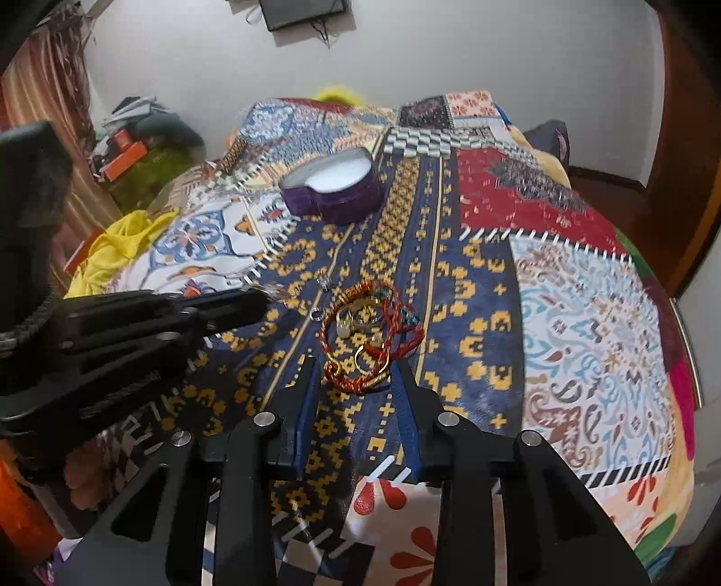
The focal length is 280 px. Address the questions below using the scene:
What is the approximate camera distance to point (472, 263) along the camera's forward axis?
0.526 feet

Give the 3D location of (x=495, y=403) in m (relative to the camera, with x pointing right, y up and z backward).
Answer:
(0.064, -0.047, -0.106)

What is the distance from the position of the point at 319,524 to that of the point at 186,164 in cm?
199.8

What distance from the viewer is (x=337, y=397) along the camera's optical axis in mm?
128

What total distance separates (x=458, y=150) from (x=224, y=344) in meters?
0.33

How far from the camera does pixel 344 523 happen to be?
83mm

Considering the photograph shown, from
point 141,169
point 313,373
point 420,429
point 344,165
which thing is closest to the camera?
point 420,429

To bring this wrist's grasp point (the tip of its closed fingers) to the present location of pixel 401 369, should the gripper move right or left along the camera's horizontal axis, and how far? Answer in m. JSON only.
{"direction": "right", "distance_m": 0.019}

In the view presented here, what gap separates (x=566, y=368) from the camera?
0.337ft

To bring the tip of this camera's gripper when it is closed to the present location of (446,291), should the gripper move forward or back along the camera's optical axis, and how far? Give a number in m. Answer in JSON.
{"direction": "forward", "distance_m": 0.023}

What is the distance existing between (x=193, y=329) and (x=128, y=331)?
30 mm

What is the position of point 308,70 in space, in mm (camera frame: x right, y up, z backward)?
(-217, 1157, -1049)

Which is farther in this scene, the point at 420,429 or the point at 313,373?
the point at 313,373

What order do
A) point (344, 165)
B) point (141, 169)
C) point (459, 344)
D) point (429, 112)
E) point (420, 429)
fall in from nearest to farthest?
point (420, 429) → point (459, 344) → point (344, 165) → point (429, 112) → point (141, 169)

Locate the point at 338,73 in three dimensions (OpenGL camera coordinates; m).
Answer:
(-0.067, 1.124, -1.055)

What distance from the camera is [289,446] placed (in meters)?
0.07

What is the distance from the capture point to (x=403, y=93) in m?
1.11

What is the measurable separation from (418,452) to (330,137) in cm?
38.8

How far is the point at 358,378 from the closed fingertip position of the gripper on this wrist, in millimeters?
6

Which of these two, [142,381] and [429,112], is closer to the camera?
[142,381]

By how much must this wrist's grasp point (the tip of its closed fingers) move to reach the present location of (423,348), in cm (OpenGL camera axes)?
(3.5, 1.1, -0.7)

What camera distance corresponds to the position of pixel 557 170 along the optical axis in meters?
0.35

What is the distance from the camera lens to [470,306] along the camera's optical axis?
5.56 inches

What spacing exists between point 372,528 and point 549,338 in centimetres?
12.0

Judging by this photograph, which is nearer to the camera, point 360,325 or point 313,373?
point 313,373

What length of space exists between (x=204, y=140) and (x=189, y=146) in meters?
0.11

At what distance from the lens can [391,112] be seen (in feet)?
2.19
